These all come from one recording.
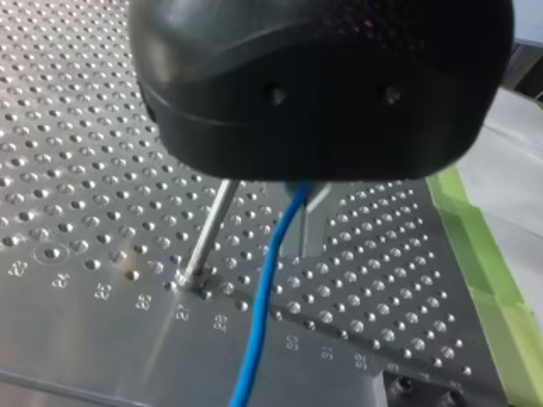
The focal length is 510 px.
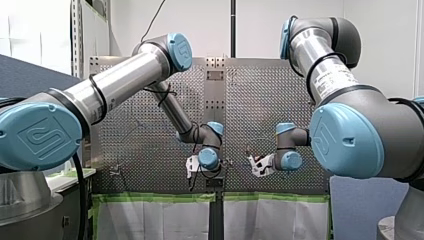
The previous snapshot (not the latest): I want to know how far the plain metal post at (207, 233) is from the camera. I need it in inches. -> 10
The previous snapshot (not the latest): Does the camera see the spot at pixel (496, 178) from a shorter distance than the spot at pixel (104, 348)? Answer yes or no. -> no
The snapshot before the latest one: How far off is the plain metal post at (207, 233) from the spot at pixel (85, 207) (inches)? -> 3
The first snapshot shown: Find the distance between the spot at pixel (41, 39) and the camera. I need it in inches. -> 16
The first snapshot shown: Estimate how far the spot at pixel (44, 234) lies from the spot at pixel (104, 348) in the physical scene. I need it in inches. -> 3
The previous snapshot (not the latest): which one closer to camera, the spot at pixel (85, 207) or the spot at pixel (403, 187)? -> spot at pixel (85, 207)
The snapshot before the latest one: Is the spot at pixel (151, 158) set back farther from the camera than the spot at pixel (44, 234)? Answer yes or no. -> yes
